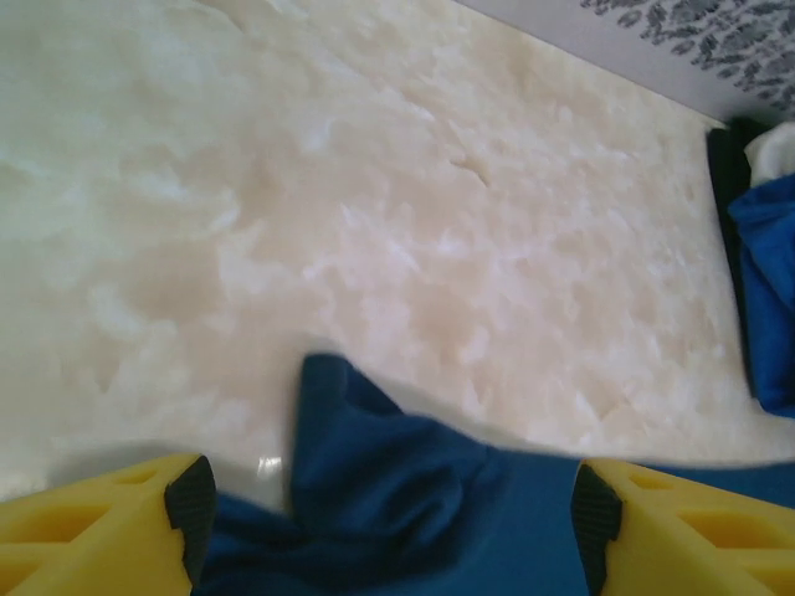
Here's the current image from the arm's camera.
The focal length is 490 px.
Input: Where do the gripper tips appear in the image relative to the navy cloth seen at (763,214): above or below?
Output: below
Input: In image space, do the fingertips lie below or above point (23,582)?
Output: above
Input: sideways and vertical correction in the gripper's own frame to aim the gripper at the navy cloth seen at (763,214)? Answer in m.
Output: 0.29 metres to the right / 0.03 metres down
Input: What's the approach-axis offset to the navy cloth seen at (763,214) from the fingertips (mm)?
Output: approx. 302 millimetres
